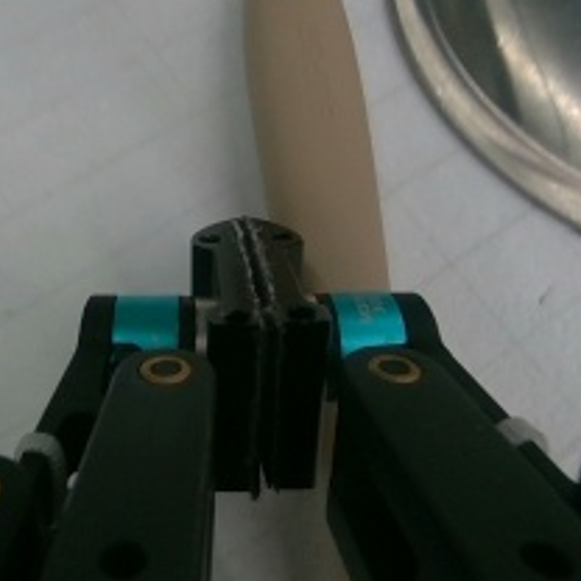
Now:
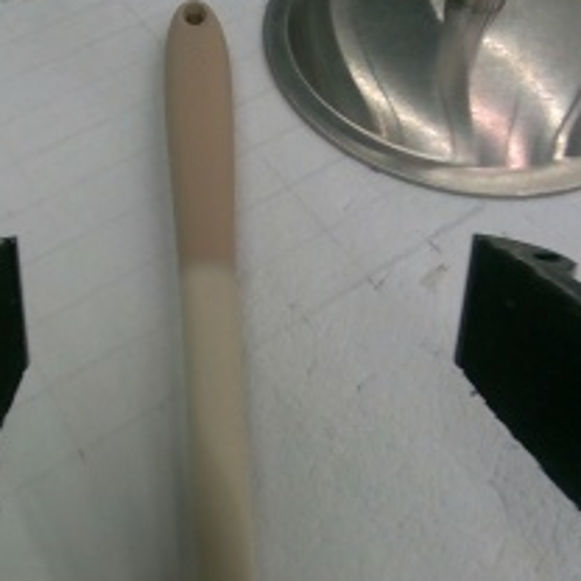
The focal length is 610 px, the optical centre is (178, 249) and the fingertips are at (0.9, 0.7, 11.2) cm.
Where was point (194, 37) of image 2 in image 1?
out of view
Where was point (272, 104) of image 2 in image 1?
[411, 113]
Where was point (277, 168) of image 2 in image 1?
[431, 230]
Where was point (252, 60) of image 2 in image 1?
[372, 31]
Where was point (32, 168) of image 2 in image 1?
[39, 226]
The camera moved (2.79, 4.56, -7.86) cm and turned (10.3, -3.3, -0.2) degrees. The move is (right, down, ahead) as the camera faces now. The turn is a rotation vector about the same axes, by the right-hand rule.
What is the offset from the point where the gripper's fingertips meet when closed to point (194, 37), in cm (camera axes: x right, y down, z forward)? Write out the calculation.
In image 1: out of view, so can't triangulate
Depth by eye ≈ 21.7 cm
Right of the camera = (x − centre x) × depth / focal length = (194 − 178) × 21.7 / 610 = 0.6 cm
Down from the camera = (y − centre y) × depth / focal length = (37 − 249) × 21.7 / 610 = -7.5 cm
Offset = (right, down, depth) − fingertips = (0.6, -7.5, 21.7) − (0.9, 0.7, 11.2) = (-0.3, -8.2, 10.5) cm
If I closed now, would that point be between the fingertips? no
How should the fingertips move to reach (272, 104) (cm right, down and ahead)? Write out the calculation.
In image 1: (411, 113)
Lens distortion: small
Corrected for the turn = (411, 113) rotated by (-10.3, 3.3, 0.2) degrees = (447, 224)
Disparity in x = 447 − 272 = 175 px
Pixels from centre = 447 − 178 = 269 px
Depth = (focal length × move right − pixels from centre × move ahead) / disparity = (610 × 2.79 − 269 × (-7.86)) / 175 = (1701.9 − (-2114.34)) / 175 = 3816.24 / 175 = 21.8 cm
Right of the camera = (x − centre x) × depth / focal length = (272 − 178) × 21.8 / 610 = 3.4 cm
Down from the camera = (y − centre y) × depth / focal length = (104 − 249) × 21.8 / 610 = -5.2 cm
Offset = (right, down, depth) − fingertips = (3.4, -5.2, 21.8) − (0.9, 0.7, 11.2) = (2.5, -5.9, 10.6) cm
If I closed now, would that point be between the fingertips? no
